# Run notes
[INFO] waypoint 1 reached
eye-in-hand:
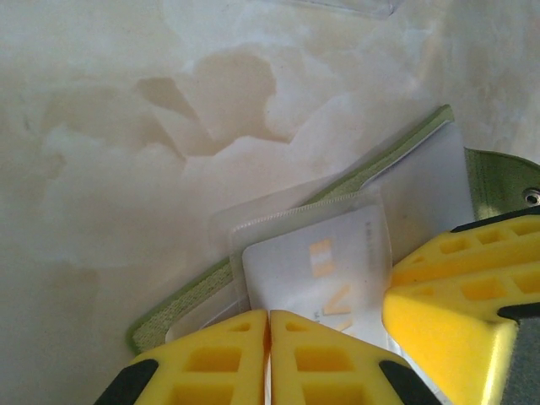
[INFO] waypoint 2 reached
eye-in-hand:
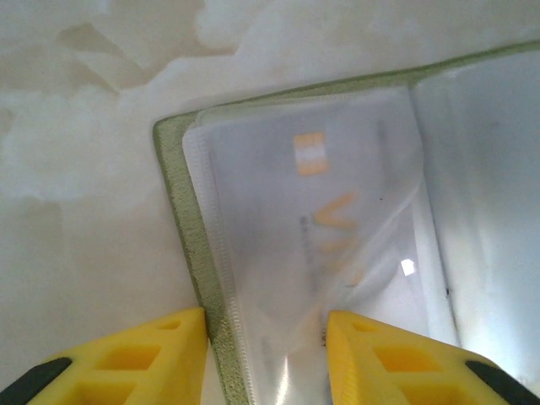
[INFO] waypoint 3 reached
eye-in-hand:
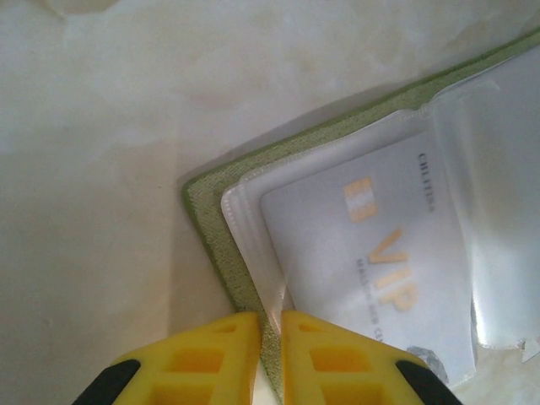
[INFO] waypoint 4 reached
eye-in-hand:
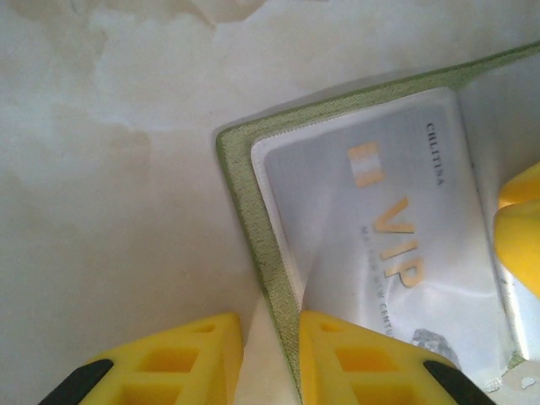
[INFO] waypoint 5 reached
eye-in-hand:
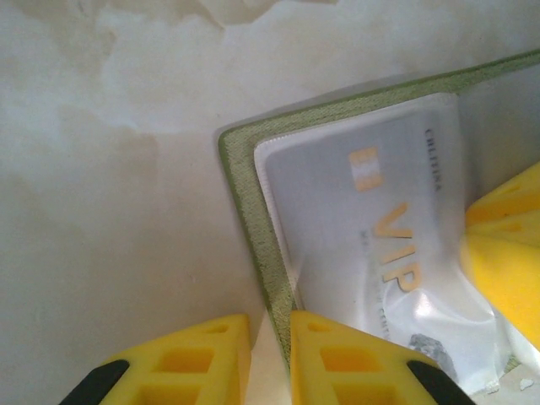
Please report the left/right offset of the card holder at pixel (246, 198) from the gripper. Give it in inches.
0.2 left
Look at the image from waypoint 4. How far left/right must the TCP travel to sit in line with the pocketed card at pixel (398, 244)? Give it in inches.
1.6 right
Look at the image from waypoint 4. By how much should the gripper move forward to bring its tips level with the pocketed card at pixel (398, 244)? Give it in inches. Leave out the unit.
0.7
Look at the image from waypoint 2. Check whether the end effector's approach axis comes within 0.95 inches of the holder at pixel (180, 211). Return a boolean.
false
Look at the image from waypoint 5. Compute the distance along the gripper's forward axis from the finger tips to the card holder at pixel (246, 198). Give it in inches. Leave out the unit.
0.5
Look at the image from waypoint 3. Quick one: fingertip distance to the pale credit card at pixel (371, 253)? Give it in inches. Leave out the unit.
1.4
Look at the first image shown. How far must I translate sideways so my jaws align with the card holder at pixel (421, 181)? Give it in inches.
2.7 right
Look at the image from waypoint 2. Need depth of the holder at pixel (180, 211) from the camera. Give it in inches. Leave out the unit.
3.7
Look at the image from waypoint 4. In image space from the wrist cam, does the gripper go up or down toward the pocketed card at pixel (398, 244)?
up
